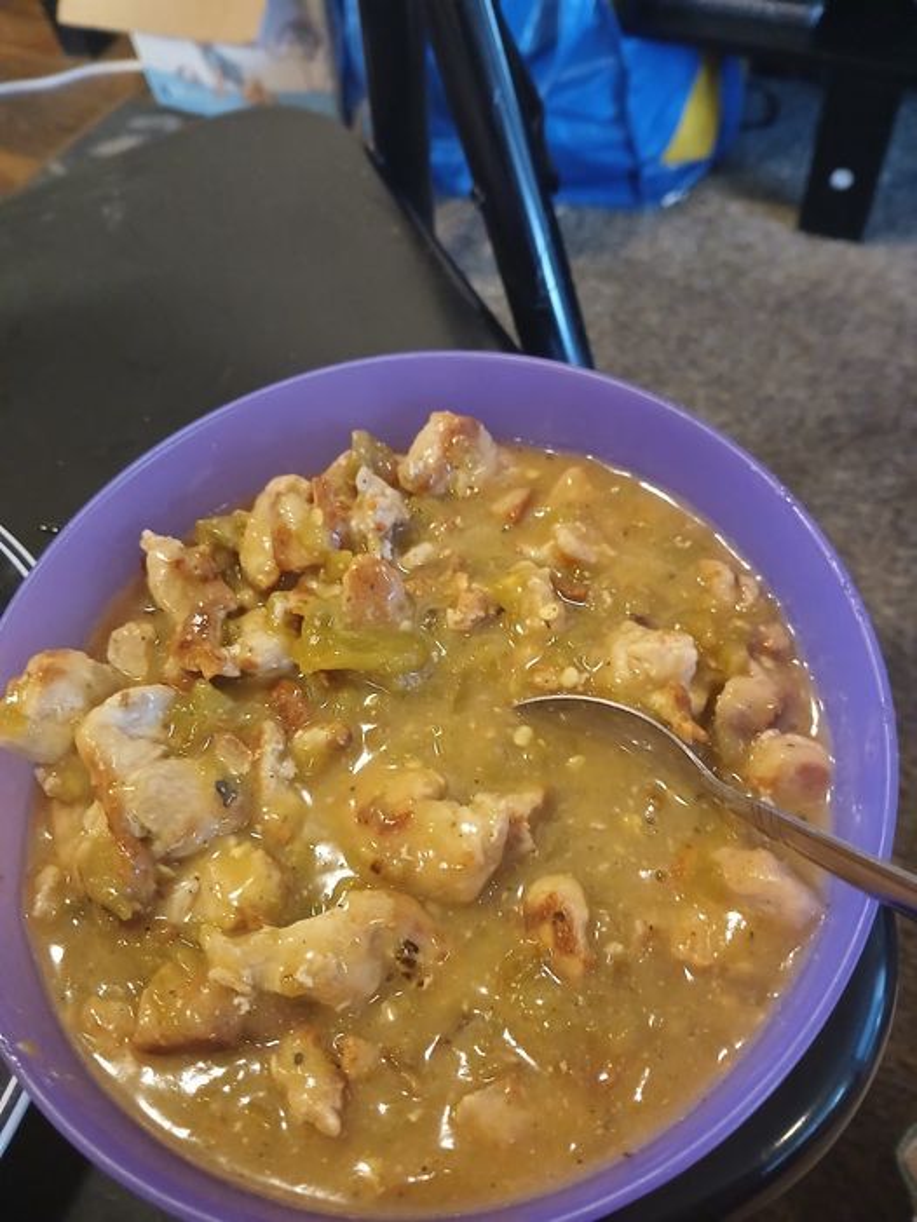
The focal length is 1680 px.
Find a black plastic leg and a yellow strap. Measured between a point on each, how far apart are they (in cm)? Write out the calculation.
Black plastic leg: pixel (848, 154), depth ≈ 128.0 cm
Yellow strap: pixel (698, 119), depth ≈ 134.1 cm
Gap across the image ≈ 11.4 cm
Depth gap = 134.1 - 128.0 = 6.1 cm
Straight-line distance = √(gap across the image² + depth gap²) = √(11.4² + 6.1²) = 12.9 cm
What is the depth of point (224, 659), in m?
0.779
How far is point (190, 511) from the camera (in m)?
0.833
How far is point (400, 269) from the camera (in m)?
0.904
